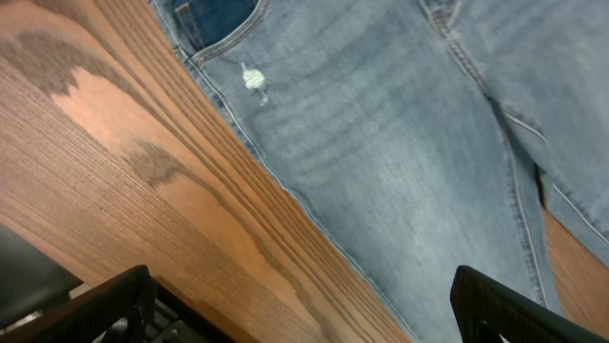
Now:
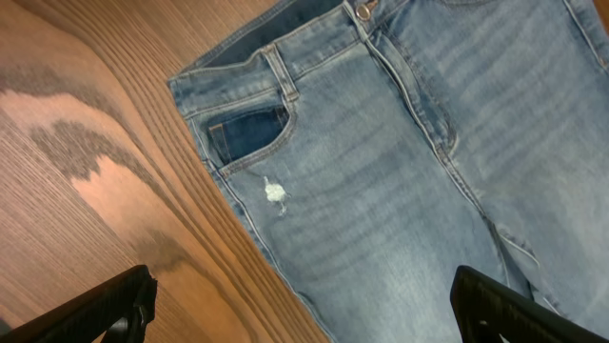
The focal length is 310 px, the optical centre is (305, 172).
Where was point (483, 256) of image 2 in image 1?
[487, 143]
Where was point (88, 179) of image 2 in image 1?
[67, 94]
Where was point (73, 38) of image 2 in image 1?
out of view
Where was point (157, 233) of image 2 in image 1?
[147, 145]
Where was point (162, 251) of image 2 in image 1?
[155, 162]
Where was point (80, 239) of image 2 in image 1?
[74, 157]
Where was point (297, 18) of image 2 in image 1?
out of view
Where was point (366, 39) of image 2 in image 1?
out of view
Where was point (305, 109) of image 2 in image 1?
out of view
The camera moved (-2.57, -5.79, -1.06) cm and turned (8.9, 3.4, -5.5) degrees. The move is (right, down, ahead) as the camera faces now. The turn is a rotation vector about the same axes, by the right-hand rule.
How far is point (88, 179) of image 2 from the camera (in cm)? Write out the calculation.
Match in image 1: (67, 94)
Lens distortion: small
With the camera's turn undone = (67, 94) rotated by (-8.9, -3.4, 5.5) degrees = (52, 118)
Parallax in y = 118 - 179 = -61 px
Pixels from centre = 118 - 172 = -54 px
Depth = (focal length × move down - pixels from centre × move ahead) / parallax = (310 × (-5.79) - (-54) × (-1.06)) / (-61) = (-1794.9 - 57.24) / (-61) = -1852.14 / (-61) = 30.4 cm
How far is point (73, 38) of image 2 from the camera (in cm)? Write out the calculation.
Match in image 1: out of view, so can't triangulate
Depth ≈ 27.9 cm
